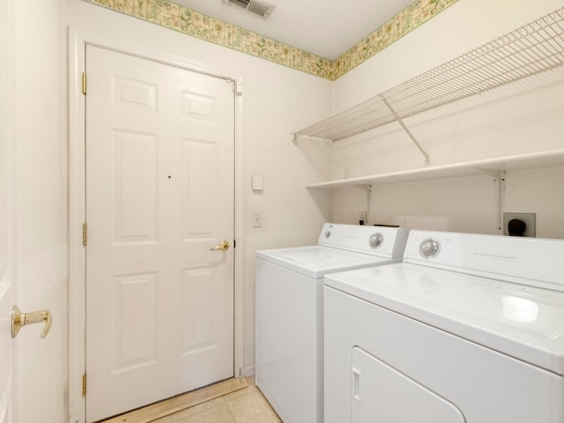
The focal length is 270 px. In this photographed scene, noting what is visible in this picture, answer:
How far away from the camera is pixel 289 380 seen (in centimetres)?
144

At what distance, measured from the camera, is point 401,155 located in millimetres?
1789

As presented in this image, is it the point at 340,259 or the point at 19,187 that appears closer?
the point at 19,187

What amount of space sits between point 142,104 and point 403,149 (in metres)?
1.69

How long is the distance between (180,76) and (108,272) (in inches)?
50.6

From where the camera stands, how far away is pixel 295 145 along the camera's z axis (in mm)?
2202

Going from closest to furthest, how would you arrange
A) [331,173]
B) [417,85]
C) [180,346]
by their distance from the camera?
[417,85] < [180,346] < [331,173]

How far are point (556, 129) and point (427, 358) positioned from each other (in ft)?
3.81

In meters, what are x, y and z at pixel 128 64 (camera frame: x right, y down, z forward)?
(-0.90, -0.87, 1.65)

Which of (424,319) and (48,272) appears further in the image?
(48,272)

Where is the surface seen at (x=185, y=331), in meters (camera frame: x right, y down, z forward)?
(-0.62, 0.78, 1.80)

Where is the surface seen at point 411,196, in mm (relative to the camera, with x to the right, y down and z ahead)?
(863, -98, 1738)

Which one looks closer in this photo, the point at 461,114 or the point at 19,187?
the point at 19,187

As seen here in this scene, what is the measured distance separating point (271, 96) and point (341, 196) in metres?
0.99

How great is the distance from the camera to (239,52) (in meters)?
1.97

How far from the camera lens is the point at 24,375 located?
91 centimetres

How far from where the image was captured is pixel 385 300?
897 millimetres

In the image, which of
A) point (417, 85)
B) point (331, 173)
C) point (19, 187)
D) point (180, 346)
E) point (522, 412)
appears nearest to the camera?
point (522, 412)

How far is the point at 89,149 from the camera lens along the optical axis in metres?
1.56

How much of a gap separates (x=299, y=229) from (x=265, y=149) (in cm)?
69

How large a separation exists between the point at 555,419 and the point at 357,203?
1700mm

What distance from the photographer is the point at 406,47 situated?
174cm

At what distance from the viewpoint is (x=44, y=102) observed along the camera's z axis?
1.22 metres
